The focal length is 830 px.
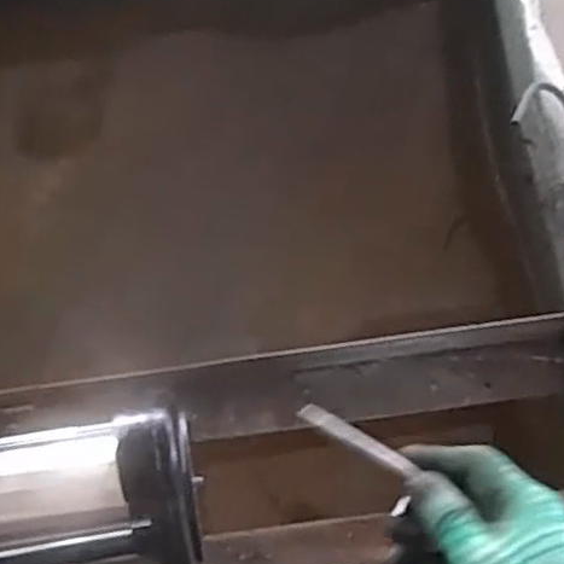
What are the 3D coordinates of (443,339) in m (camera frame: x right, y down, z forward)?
(0.124, 0.047, 0.653)

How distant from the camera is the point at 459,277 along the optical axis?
94.9 centimetres

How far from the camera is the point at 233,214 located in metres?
0.882

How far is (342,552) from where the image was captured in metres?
0.610

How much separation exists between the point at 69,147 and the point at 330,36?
0.925 feet

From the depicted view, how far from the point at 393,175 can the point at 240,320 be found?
22.2 cm

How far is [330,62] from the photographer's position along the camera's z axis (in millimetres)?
881

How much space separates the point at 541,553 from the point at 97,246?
1.759ft

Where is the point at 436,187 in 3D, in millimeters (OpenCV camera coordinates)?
(162, -96, 925)

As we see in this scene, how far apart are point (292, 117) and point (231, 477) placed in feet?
1.230

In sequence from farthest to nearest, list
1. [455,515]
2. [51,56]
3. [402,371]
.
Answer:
[51,56]
[402,371]
[455,515]

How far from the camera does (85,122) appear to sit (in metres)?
0.818

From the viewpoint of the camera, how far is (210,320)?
0.876m

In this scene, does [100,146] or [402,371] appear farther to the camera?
[100,146]

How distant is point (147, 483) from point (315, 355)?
21.3cm

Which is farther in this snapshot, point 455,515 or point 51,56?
point 51,56

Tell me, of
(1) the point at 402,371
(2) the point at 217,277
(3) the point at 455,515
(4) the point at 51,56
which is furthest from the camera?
(2) the point at 217,277

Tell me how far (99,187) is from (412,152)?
1.084 ft

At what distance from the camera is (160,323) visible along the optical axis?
85.2 cm

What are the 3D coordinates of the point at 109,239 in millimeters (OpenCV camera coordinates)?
(-172, -41, 827)

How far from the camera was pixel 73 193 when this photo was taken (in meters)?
0.821

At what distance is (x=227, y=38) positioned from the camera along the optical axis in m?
0.842
